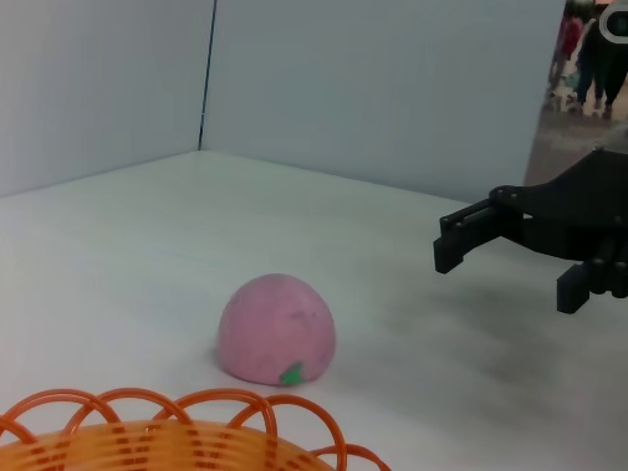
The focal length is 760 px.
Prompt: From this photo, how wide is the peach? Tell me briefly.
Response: 6.0 centimeters

